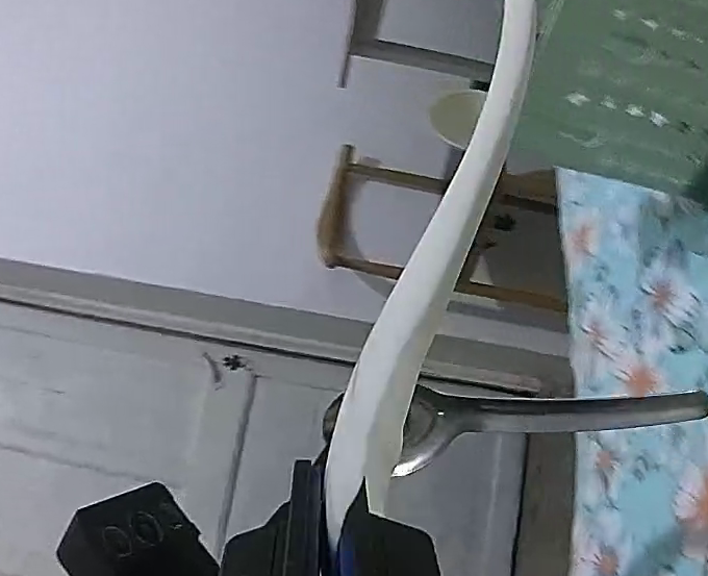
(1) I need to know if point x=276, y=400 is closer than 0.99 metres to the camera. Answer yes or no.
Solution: no
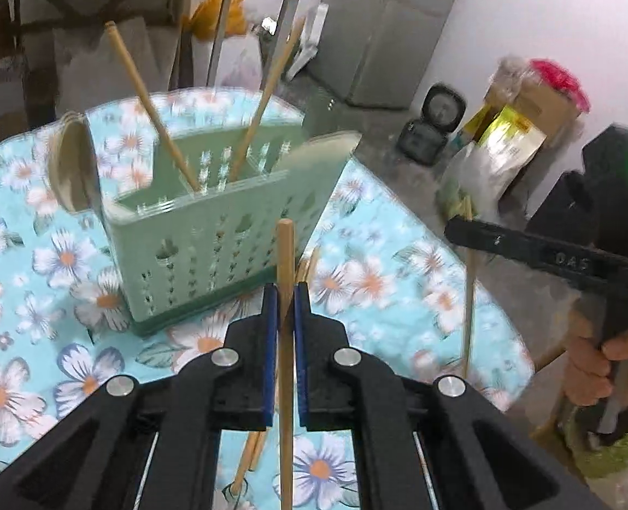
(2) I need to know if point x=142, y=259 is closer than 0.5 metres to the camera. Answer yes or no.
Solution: yes
